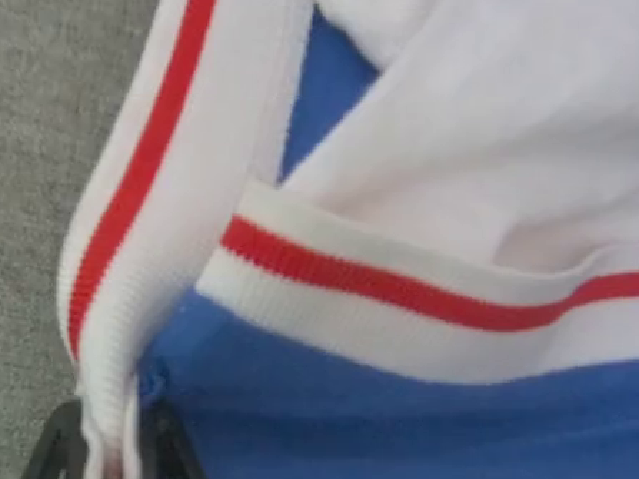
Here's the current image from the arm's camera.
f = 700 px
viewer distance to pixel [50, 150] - 11 cm
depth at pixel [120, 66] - 12 cm
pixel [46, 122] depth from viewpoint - 11 cm
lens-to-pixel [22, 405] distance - 12 cm
